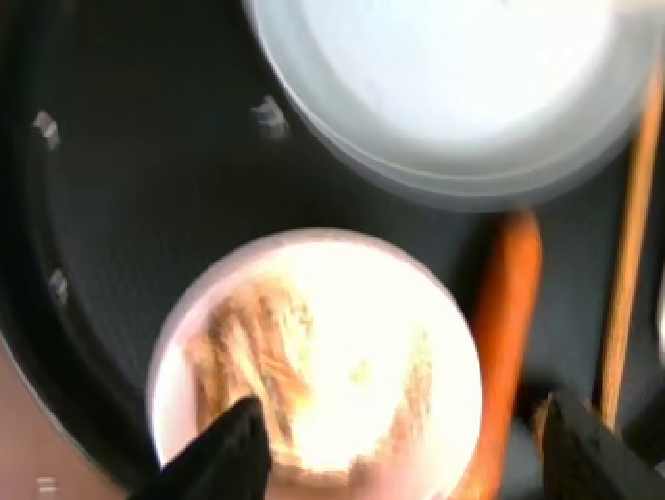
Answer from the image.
Input: Figure out whether the white plate at (x=471, y=89) lies left or right of the hand.
Output: Right
Input: Identify the one nearer the gripper fingertips: the small bowl at (x=335, y=262) or the shallow black tray at (x=112, y=199).
Output: The small bowl
Input: Along the viewing direction, how far away is the white plate at (x=471, y=89)?
Output: 282mm
